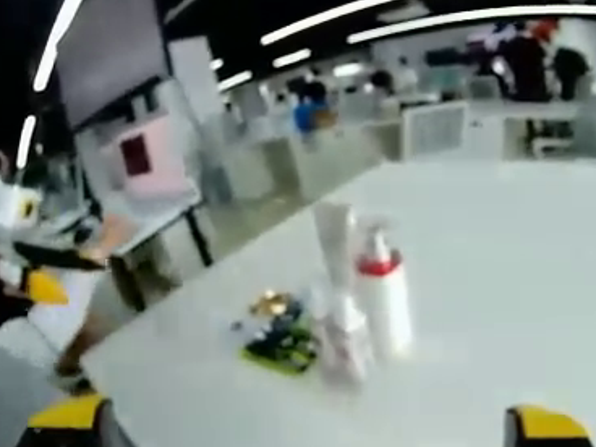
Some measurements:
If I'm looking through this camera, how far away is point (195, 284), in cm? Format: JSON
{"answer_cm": 70}
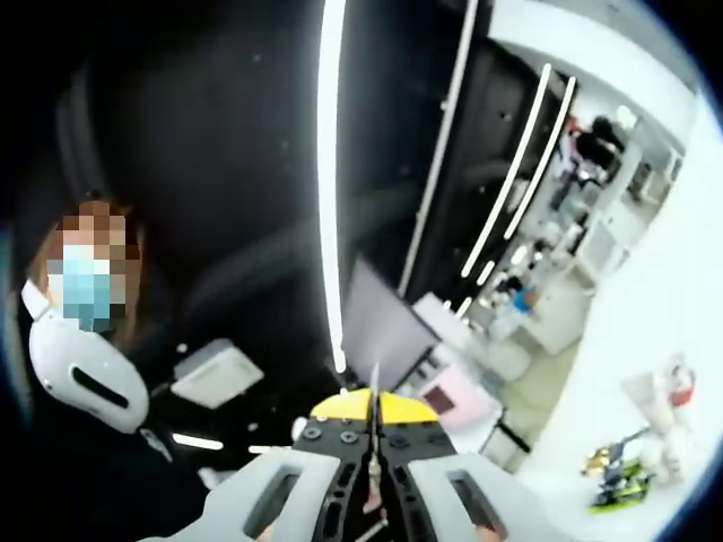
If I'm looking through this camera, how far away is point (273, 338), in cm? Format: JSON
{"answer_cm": 289}
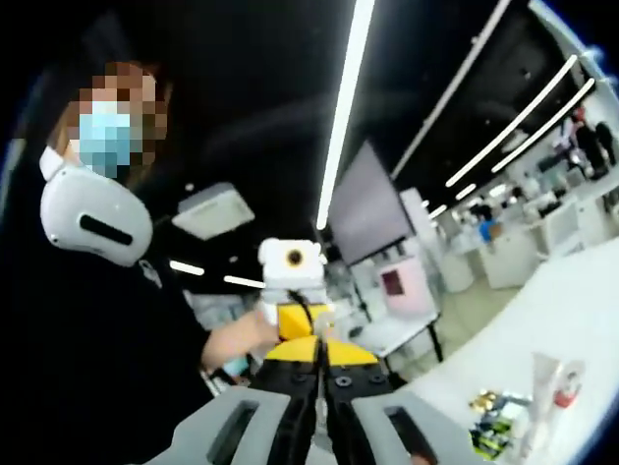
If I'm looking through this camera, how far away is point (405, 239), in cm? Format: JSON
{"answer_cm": 58}
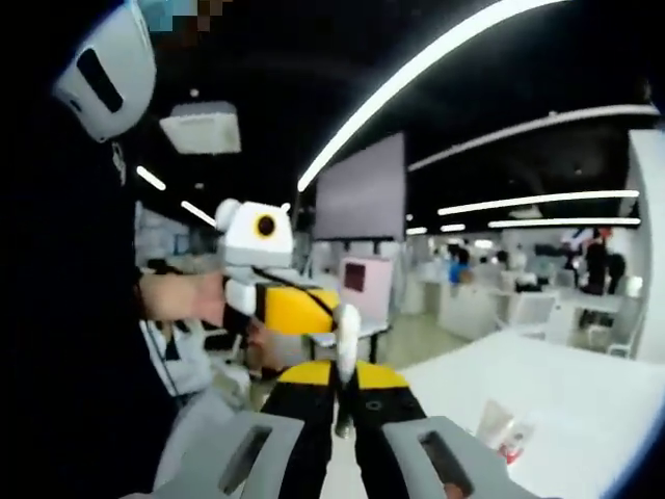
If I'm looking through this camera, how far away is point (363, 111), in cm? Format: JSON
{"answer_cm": 184}
